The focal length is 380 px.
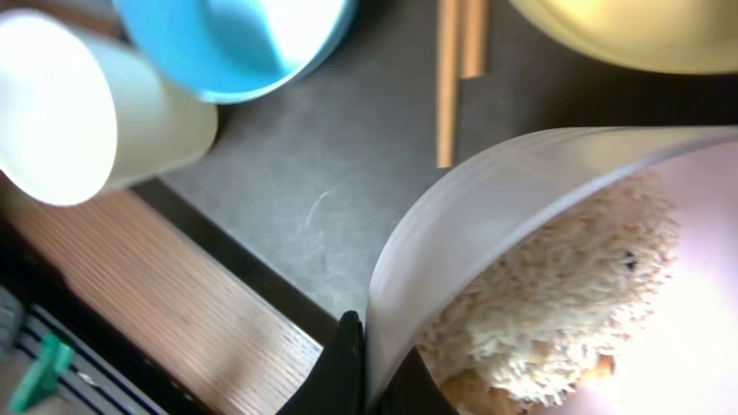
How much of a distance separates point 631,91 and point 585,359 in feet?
0.403

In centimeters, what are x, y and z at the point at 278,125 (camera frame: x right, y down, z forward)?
(-5.1, -4.7, 21.8)

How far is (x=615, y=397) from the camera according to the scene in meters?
0.130

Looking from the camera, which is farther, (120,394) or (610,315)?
(120,394)

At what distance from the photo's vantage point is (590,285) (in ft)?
0.430

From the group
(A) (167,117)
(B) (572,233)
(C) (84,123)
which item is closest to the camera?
(B) (572,233)

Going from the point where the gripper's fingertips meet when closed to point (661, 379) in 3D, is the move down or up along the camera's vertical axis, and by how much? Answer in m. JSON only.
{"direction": "down", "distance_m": 0.024}

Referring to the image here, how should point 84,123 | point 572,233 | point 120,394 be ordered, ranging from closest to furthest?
point 572,233 < point 84,123 < point 120,394

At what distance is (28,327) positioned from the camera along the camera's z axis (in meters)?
0.281

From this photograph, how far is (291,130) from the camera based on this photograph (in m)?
0.217

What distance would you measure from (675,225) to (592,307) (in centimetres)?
3.8

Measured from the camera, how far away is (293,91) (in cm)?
21.2

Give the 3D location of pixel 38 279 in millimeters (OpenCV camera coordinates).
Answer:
(-258, 58, 292)

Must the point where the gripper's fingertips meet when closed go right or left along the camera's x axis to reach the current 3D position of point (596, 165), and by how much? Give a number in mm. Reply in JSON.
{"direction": "right", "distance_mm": 39}

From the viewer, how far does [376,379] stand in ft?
0.207

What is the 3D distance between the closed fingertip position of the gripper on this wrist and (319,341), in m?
0.149

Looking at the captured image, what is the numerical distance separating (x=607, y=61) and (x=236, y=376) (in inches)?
11.65

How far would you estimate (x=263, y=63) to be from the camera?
209 millimetres

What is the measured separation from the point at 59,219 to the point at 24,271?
0.056 meters

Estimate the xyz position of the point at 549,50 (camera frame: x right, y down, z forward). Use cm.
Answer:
(8.7, -7.4, 17.6)

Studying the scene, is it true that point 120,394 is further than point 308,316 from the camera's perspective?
Yes

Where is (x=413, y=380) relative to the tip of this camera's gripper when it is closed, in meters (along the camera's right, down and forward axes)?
(0.008, -0.006, -0.032)

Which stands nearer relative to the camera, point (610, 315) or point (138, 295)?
point (610, 315)

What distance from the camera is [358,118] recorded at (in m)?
0.206

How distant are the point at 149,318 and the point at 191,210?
0.325ft

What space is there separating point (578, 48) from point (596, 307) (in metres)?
0.113

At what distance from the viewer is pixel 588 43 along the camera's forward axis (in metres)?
0.168
